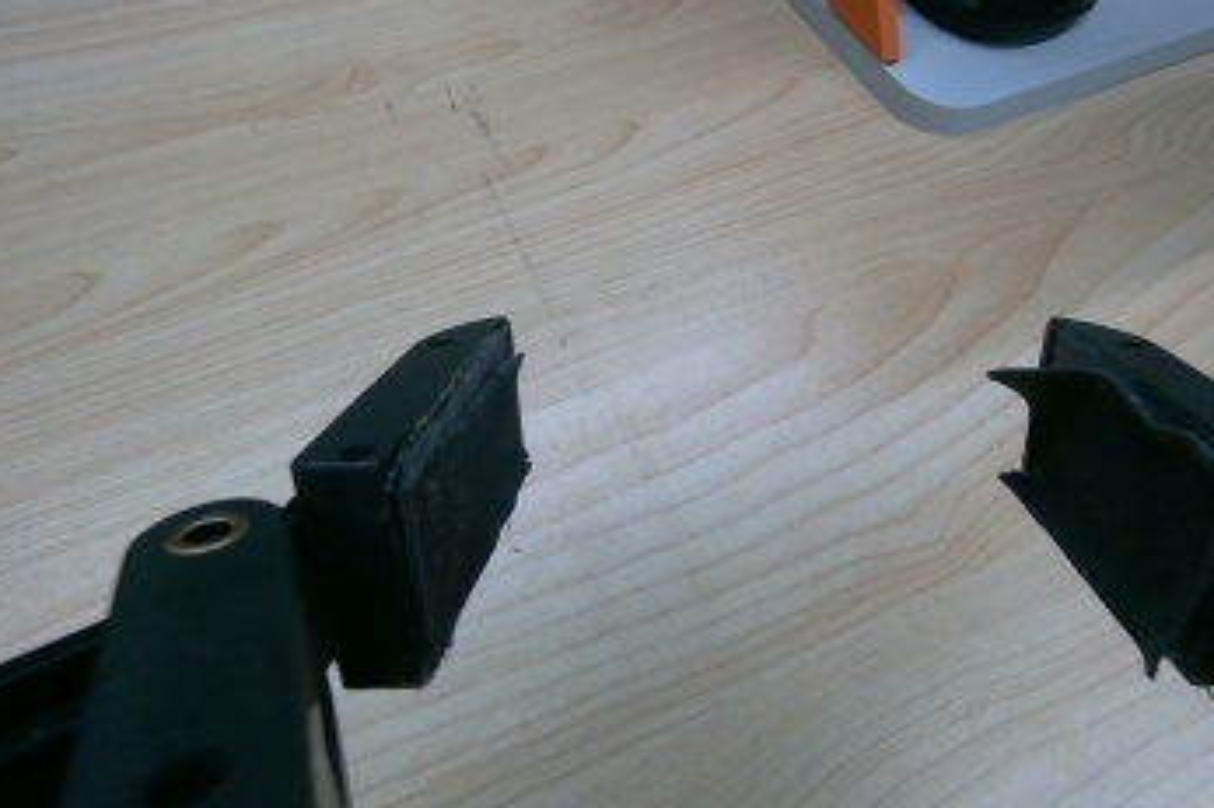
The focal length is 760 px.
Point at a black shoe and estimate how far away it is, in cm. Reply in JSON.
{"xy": [977, 8], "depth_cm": 27.7}
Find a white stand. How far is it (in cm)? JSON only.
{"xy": [956, 85], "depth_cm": 27.0}
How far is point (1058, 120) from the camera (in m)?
0.280
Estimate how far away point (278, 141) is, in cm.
24.7
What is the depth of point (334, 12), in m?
0.284
